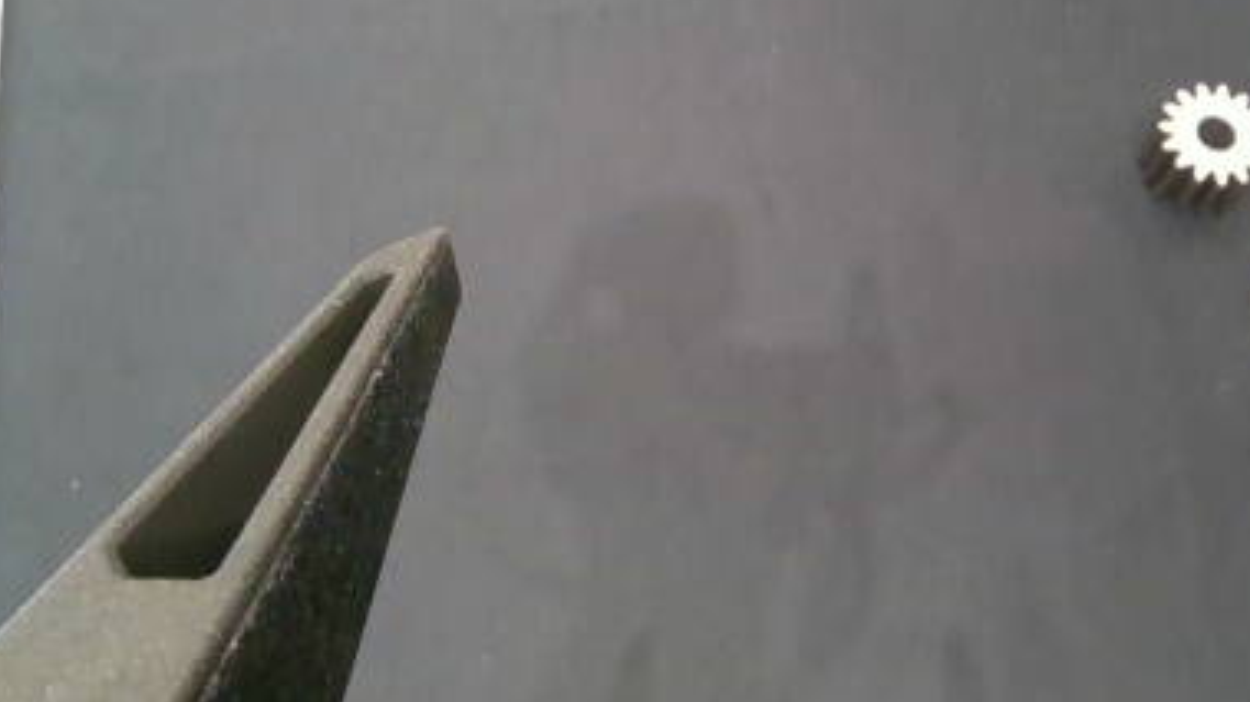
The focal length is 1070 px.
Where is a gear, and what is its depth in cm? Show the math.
Pixel: (1208, 153)
Endpoints: (1158, 195), (1249, 104)
Span in pixels = sqrt((1249 - 1158)**2 + (195 - 104)**2) = 129 px
Actual span ~ 4.6 cm
Depth = focal length * actual span / span in pixels = 1070 * 4.6 / 129 = 38.2 cm
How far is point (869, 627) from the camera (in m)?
0.36
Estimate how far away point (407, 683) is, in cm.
34.8
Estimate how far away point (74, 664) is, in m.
0.07
